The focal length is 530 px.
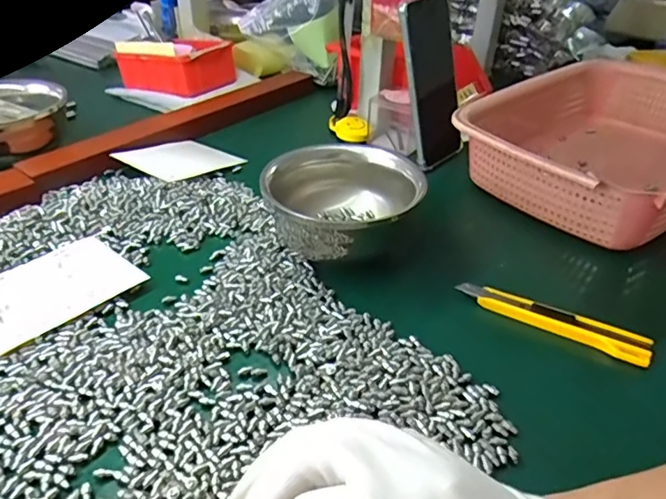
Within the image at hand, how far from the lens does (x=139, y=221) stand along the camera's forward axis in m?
0.464

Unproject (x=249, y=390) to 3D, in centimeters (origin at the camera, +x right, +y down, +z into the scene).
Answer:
(-5.1, 8.5, 31.8)

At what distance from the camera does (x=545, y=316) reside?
1.208 feet

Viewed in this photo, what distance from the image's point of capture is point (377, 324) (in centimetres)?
36.6

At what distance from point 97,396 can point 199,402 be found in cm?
6.0

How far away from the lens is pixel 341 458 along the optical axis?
16.5cm

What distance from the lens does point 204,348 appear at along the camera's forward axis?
0.342m

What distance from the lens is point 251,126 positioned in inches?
31.14

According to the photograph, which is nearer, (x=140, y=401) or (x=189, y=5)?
(x=140, y=401)

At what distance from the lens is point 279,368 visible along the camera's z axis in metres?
0.335

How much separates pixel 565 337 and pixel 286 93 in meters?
0.541

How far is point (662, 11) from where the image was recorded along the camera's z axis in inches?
40.53

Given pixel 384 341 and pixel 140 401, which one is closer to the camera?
pixel 140 401

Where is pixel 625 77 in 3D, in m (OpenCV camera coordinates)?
(0.337, -0.199, 0.606)

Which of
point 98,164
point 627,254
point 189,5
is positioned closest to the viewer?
point 627,254

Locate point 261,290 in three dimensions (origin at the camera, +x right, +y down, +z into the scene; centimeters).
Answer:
(-5.3, 3.0, 38.6)

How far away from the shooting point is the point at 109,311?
37.2cm

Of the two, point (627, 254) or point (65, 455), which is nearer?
point (65, 455)

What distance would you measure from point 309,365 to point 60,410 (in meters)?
0.147

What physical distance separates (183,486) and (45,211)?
29.5 centimetres

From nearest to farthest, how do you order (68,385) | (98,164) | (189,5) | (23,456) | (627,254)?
(23,456) < (68,385) < (627,254) < (98,164) < (189,5)

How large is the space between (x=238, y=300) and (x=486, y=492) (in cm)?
24.7

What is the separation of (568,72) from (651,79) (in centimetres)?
8.9
